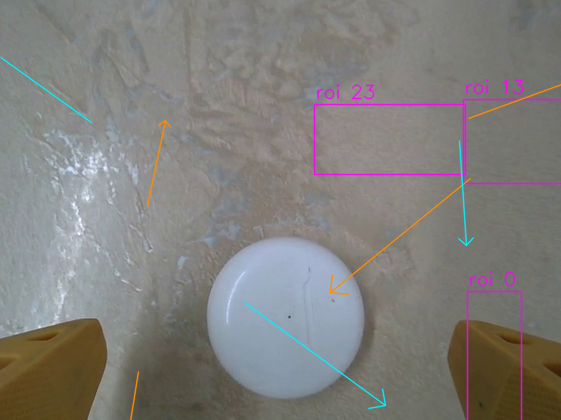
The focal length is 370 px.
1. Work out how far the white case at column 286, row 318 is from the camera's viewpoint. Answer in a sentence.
The z-distance from the camera to the white case at column 286, row 318 is 11 centimeters.
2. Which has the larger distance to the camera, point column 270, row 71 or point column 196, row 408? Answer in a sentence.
Ranking point column 270, row 71 and point column 196, row 408 by depth, the farther comes out as point column 270, row 71.
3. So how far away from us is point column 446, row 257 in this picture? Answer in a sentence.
Point column 446, row 257 has a depth from the camera of 14 centimeters.
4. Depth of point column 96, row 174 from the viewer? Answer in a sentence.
Along the camera's viewing axis, point column 96, row 174 is 13 centimeters out.
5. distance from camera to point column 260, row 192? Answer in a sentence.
In camera coordinates, point column 260, row 192 has a depth of 14 centimeters.
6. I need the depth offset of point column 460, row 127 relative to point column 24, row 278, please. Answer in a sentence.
The depth of point column 460, row 127 exceeds that of point column 24, row 278 by 3 centimeters.
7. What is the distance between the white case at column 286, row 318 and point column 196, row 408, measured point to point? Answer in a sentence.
Between the white case at column 286, row 318 and point column 196, row 408, the distance is 5 centimeters.
